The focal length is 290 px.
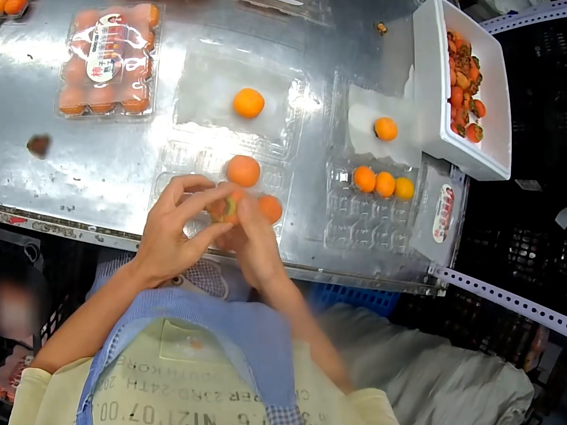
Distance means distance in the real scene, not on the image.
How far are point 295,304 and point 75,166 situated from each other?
40.3 centimetres

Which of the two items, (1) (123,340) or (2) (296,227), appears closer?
(1) (123,340)

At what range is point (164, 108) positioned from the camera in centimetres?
43.9

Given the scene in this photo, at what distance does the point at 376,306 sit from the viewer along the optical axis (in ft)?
4.797

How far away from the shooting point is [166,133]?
444 millimetres

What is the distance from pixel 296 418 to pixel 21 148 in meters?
0.553

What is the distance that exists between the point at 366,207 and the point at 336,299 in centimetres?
93.9

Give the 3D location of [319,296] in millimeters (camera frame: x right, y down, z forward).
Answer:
(177, 391, 1340)

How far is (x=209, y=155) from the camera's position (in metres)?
0.470

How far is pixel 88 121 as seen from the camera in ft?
1.274

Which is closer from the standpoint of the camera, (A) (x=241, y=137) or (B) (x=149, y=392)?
(B) (x=149, y=392)

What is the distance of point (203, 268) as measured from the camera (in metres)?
0.397

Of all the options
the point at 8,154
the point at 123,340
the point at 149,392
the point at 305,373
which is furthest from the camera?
the point at 8,154

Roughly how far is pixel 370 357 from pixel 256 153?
0.812 m

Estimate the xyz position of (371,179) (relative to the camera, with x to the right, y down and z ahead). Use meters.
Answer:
(0.170, -0.063, 0.545)

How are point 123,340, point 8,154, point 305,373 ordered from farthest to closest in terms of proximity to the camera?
point 8,154, point 305,373, point 123,340

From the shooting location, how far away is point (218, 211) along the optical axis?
0.323m

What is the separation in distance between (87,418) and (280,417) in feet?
0.482

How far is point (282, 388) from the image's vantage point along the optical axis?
0.687 ft

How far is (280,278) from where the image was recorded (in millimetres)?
339

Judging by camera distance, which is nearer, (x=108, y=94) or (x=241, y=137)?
(x=108, y=94)

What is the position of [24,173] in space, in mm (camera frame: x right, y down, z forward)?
(-427, -77, 346)

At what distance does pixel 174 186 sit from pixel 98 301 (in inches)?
6.35
